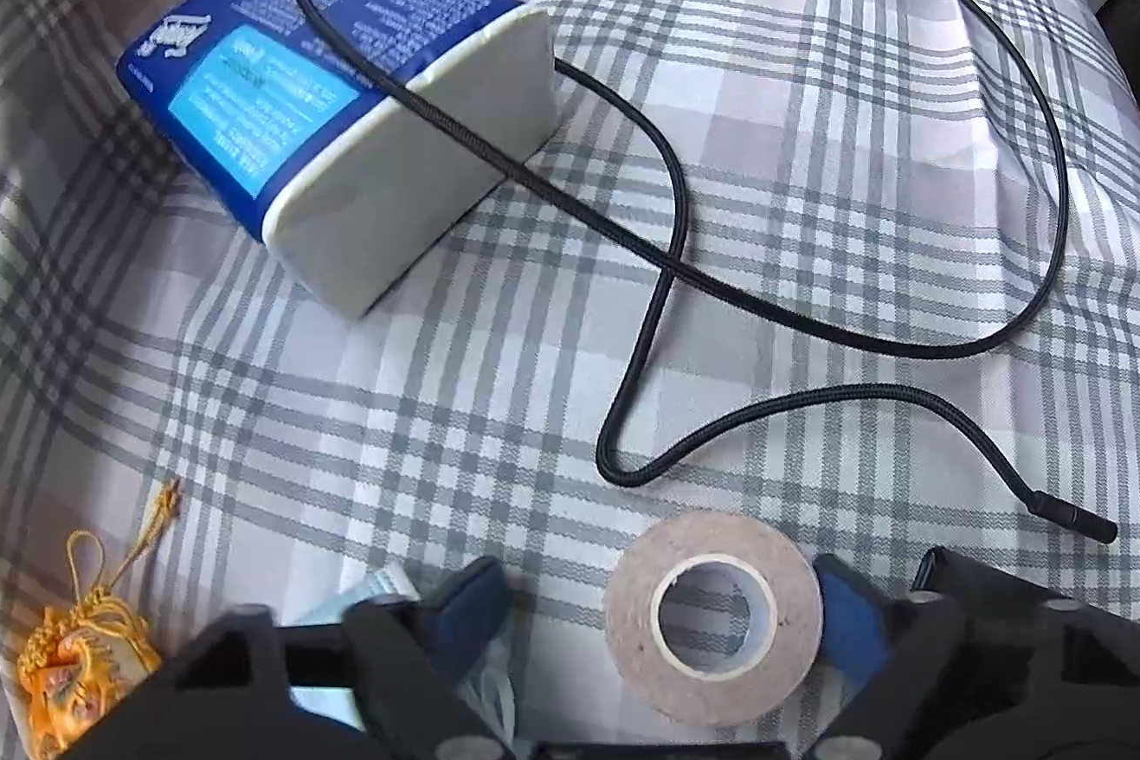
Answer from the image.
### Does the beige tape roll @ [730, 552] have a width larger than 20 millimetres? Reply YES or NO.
YES

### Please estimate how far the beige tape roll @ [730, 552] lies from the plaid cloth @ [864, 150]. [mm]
approx. 153 millimetres

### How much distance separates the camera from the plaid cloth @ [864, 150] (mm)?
approx. 210 millimetres

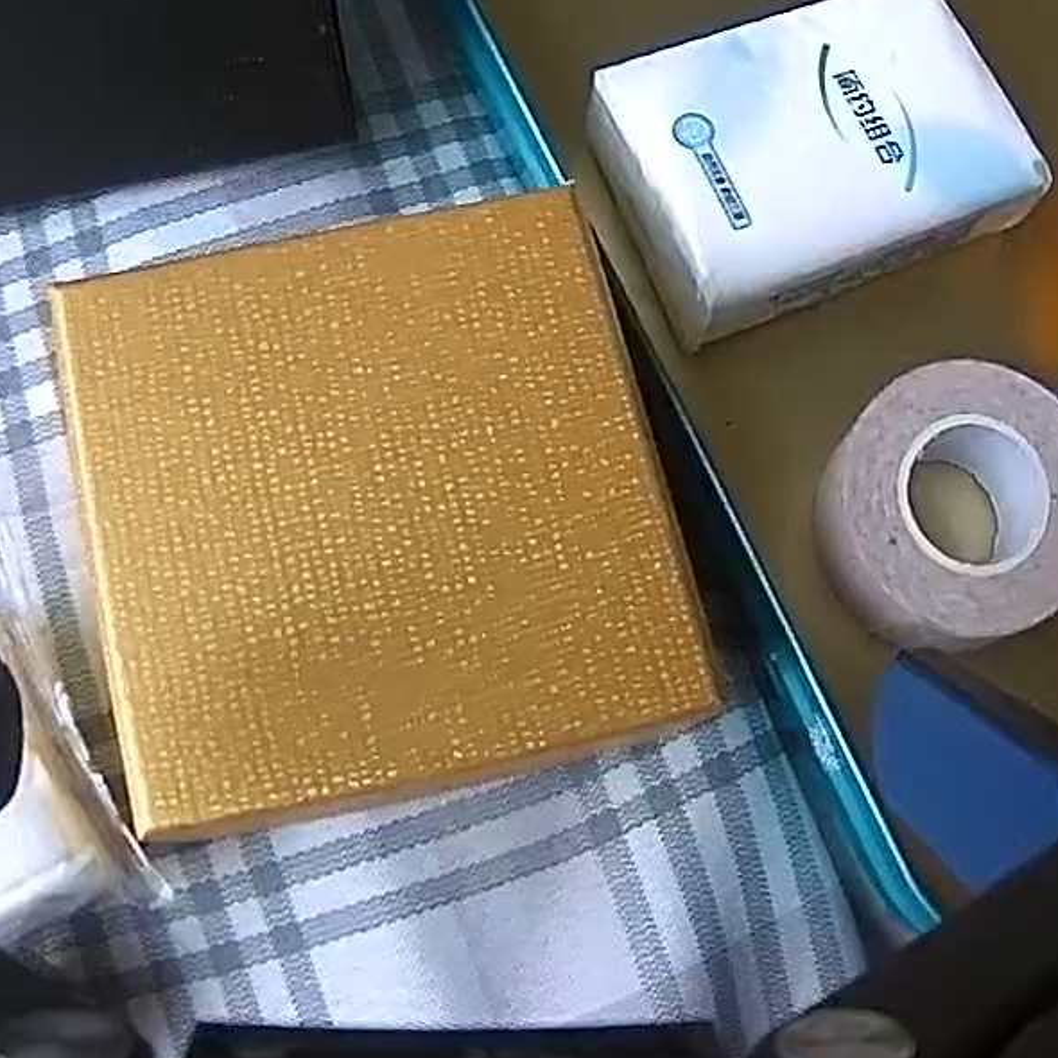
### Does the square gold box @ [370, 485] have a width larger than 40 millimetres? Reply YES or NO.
YES

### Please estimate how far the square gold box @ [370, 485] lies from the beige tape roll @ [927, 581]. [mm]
approx. 96 millimetres

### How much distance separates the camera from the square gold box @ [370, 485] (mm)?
approx. 193 millimetres

